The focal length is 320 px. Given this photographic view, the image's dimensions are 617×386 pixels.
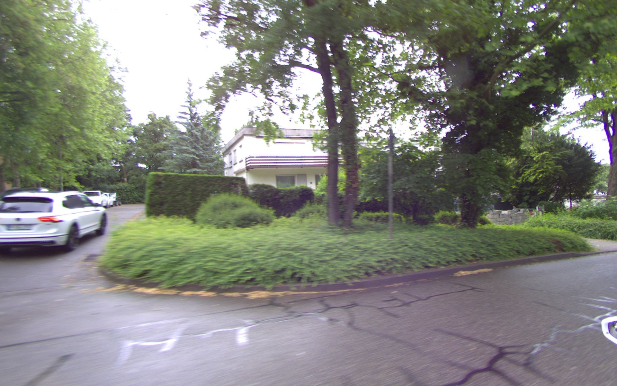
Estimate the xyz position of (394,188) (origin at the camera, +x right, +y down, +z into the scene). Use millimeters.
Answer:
(2776, -235, 10510)

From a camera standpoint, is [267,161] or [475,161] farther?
[267,161]

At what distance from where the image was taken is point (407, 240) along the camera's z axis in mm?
7368

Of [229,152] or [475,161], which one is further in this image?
[229,152]

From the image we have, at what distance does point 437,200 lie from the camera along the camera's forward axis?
1065 cm

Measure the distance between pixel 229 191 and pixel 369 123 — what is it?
658cm

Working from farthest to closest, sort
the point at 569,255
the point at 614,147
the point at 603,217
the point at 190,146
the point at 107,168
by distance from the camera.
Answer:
the point at 107,168, the point at 190,146, the point at 614,147, the point at 603,217, the point at 569,255

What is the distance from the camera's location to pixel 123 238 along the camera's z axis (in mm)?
7443

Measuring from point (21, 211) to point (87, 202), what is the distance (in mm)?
3062

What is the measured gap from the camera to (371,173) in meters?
11.4

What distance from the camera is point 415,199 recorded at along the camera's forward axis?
11.9 metres

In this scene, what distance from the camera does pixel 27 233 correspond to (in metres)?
7.84

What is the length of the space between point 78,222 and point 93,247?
3.36ft

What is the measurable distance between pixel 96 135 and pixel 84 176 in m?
20.3

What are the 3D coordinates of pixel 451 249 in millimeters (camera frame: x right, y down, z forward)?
(3497, 1301, 7871)

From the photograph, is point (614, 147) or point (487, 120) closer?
point (487, 120)

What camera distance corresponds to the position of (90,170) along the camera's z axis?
1645 inches

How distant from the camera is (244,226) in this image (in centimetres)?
927

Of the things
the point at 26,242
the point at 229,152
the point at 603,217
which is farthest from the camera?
the point at 229,152

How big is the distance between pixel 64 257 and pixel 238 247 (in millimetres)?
5555

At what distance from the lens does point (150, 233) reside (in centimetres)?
723

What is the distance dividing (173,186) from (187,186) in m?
0.54

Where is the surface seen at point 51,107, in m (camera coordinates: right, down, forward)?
(-15.99, -5.21, 19.52)
